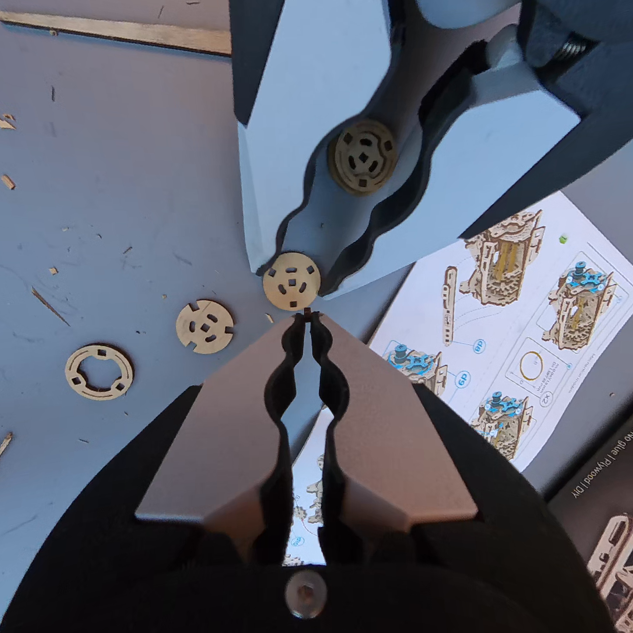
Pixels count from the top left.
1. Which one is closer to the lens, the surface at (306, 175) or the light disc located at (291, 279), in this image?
The surface at (306, 175).
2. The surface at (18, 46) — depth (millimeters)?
121 millimeters.
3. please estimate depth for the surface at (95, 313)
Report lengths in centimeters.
14.4 centimeters.
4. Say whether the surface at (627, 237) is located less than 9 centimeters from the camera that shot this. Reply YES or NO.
NO.
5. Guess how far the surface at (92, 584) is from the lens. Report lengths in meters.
0.051 meters.
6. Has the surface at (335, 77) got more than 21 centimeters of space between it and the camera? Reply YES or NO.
NO.
